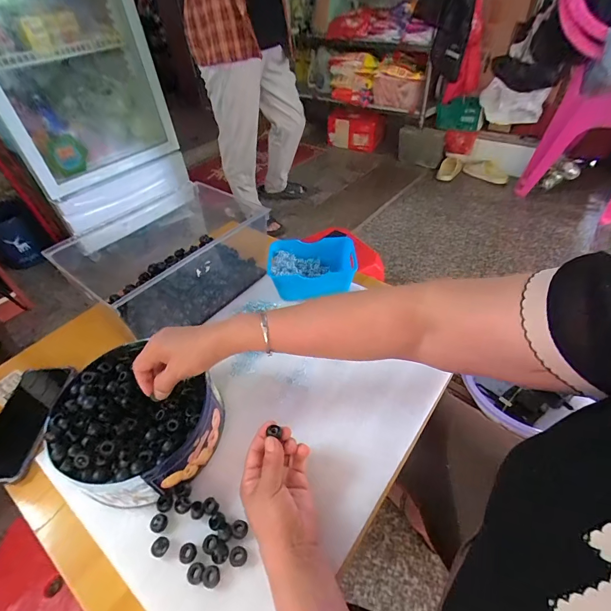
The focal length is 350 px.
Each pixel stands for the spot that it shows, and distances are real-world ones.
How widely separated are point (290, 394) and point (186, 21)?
48.28 inches

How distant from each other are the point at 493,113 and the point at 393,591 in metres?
2.154

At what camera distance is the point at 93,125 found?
148.6 cm

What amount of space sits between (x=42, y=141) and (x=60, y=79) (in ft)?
0.955

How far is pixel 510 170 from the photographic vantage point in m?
1.967

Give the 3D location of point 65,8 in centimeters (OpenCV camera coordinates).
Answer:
(-82.8, -102.3, 121.5)

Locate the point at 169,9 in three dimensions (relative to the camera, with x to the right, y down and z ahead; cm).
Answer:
(-43.7, -94.9, 113.3)

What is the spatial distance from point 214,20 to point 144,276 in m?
0.864

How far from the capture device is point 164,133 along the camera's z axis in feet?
5.280

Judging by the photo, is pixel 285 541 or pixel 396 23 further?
pixel 396 23

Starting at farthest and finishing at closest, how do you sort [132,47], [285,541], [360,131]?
[360,131], [132,47], [285,541]

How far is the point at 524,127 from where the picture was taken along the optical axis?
1780 millimetres

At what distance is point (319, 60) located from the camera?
79.30 inches

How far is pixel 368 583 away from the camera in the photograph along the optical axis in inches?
29.62

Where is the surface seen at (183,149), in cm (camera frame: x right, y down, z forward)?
(-58.1, -74.2, 167.7)

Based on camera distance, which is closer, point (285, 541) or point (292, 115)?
point (285, 541)

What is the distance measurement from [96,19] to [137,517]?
1.620 m

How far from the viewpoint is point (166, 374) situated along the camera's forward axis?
15.37 inches

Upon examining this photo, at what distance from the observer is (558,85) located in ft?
6.347

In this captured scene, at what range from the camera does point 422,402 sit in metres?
0.477

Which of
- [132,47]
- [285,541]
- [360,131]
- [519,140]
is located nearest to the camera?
[285,541]

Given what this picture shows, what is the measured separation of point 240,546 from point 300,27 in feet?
8.189

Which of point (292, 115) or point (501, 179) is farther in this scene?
point (501, 179)
